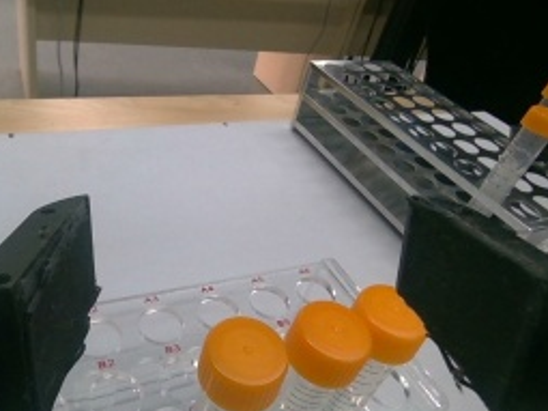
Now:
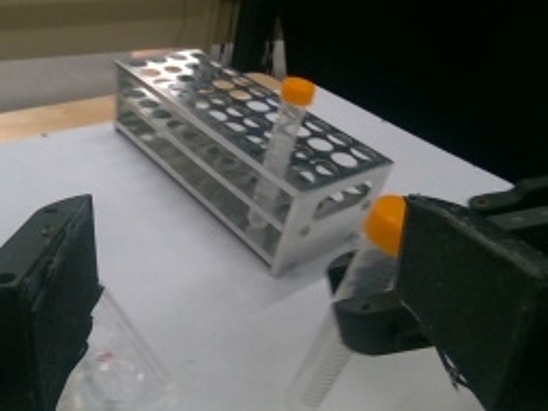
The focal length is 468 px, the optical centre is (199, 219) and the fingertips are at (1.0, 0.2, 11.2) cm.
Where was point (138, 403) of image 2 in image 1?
out of view
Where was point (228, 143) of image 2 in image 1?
[439, 161]
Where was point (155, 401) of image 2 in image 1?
out of view
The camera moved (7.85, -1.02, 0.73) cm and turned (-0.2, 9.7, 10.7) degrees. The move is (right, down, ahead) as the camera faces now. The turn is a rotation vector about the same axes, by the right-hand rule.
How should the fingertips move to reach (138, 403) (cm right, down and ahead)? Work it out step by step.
Match in image 1: out of view, so can't triangulate
Depth ≈ 17.0 cm
Right of the camera = (x - centre x) × depth / focal length = (138 - 199) × 17.0 / 468 = -2.2 cm
Down from the camera = (y - centre y) × depth / focal length = (403 - 219) × 17.0 / 468 = 6.7 cm
From the fingertips = (right, down, depth) - fingertips = (-2.2, 6.7, 17.0) - (1.0, 0.2, 11.2) = (-3.2, 6.5, 5.8) cm
Would the fingertips close on that exact spot? no
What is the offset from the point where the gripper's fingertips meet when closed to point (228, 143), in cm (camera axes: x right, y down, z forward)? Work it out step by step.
Match in image 1: (439, 161)
Lens distortion: small
With the camera's turn undone = (439, 161) rotated by (0.2, -9.7, -10.7) degrees = (333, 130)
Parallax in x = 333 - 228 = 105 px
Pixels from centre = 333 - 199 = 134 px
Depth = (focal length × move right - pixels from centre × move ahead) / parallax = (468 × 7.85 - 134 × 0.73) / 105 = (3673.8 - 97.82) / 105 = 3575.98 / 105 = 34.1 cm
Right of the camera = (x - centre x) × depth / focal length = (228 - 199) × 34.1 / 468 = 2.1 cm
Down from the camera = (y - centre y) × depth / focal length = (143 - 219) × 34.1 / 468 = -5.5 cm
From the fingertips = (right, down, depth) - fingertips = (2.1, -5.5, 34.1) - (1.0, 0.2, 11.2) = (1.1, -5.7, 22.9) cm
Would the fingertips close on that exact spot? no
